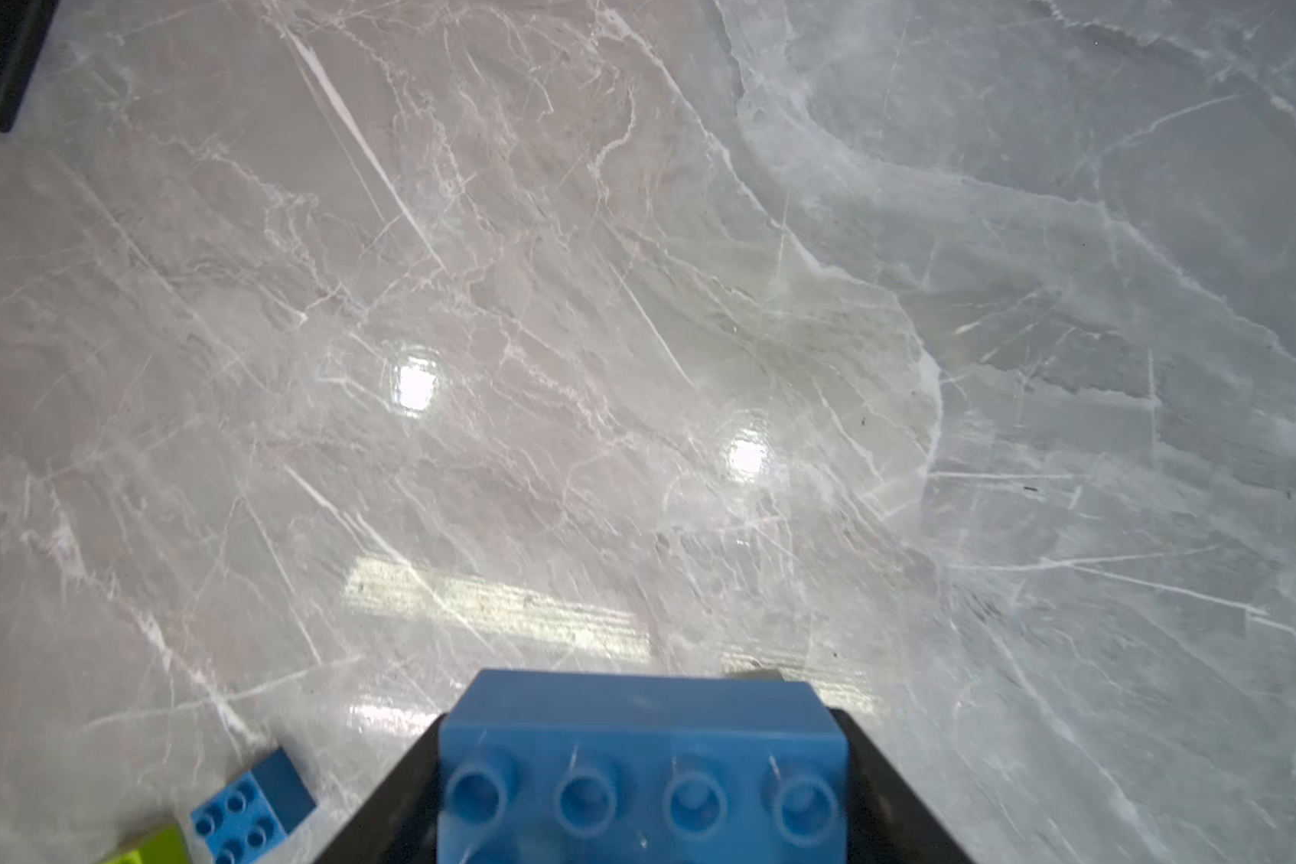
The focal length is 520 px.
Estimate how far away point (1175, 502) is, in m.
0.23
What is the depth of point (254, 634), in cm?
24.0
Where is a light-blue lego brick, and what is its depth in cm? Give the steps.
Position in the image: (639, 795)
Edges: (444, 792), (845, 792)
Span in pixels = 845 − 444 = 401 px
Real span ≈ 6.0 cm
Depth = focal length × real span ÷ span in pixels = 520 × 6.0 ÷ 401 = 7.8 cm
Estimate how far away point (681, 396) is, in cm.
23.9
